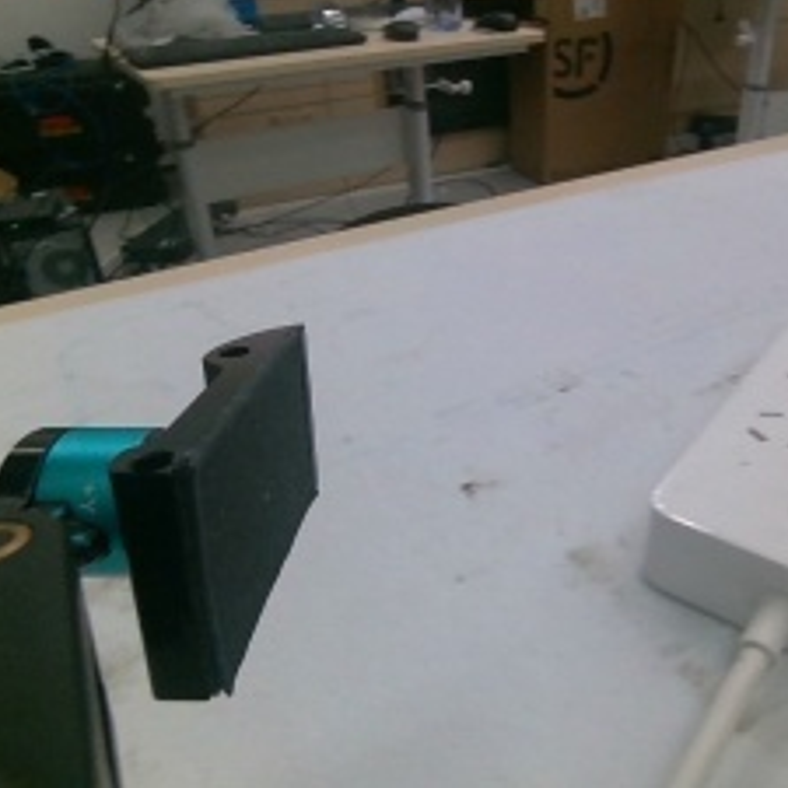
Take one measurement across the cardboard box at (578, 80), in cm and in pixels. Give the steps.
True size: about 55.9 cm
Endpoints: (513, 80), (670, 80)
Size in pixels = 670 - 513 = 157 px
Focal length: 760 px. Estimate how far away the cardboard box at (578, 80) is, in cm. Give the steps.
Distance from the camera = focal length * true size / size in pixels = 760 * 55.9 / 157 = 270.6 cm
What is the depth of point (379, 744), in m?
0.19
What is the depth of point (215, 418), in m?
0.08
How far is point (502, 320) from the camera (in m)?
0.39
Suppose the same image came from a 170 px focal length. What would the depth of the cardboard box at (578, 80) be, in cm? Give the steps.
Distance from the camera = focal length * true size / size in pixels = 170 * 55.9 / 157 = 60.5 cm
